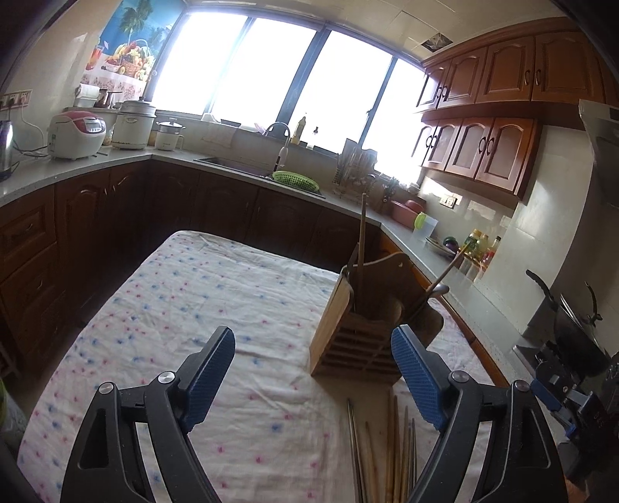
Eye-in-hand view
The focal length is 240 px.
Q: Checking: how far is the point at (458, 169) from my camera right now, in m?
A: 1.194 metres
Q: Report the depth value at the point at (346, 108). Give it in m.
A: 1.732 metres
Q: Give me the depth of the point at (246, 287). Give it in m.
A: 0.445 metres
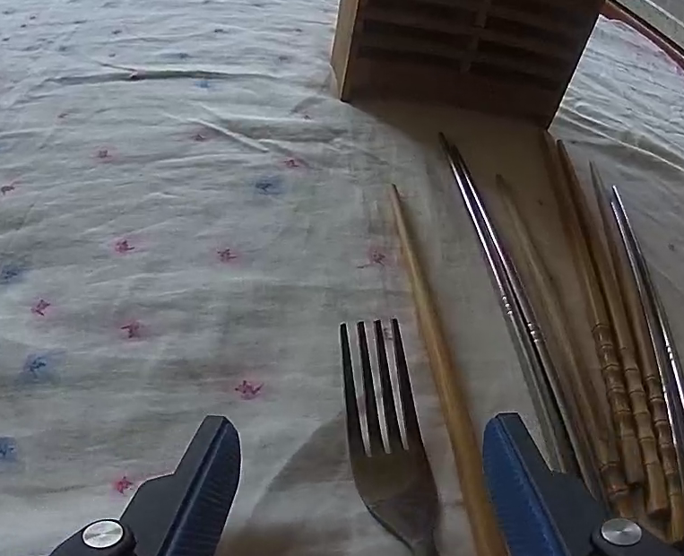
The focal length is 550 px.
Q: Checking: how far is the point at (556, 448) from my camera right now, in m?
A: 0.176 metres
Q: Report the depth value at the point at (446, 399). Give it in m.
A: 0.183 metres
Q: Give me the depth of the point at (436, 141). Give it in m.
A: 0.302 metres
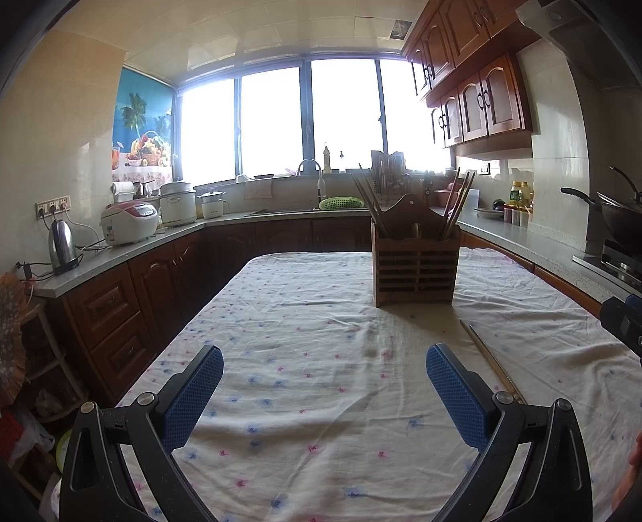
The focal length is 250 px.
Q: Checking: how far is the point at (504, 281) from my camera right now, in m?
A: 0.470 metres
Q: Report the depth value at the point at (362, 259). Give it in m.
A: 0.677 metres
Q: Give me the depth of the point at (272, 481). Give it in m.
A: 0.150 metres
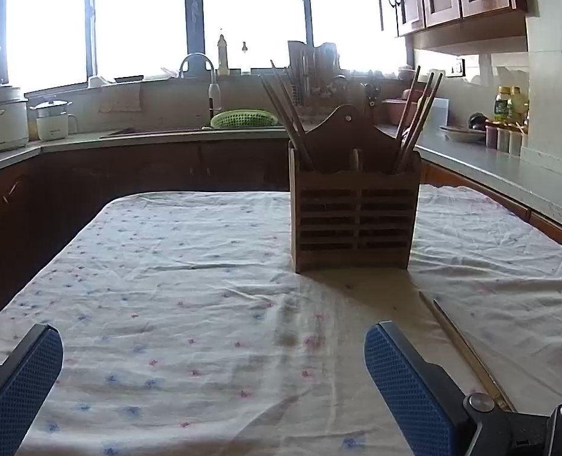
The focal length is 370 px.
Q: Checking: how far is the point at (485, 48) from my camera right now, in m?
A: 1.454 metres
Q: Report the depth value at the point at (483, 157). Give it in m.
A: 0.978 metres
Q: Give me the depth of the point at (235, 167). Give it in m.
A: 1.526 metres
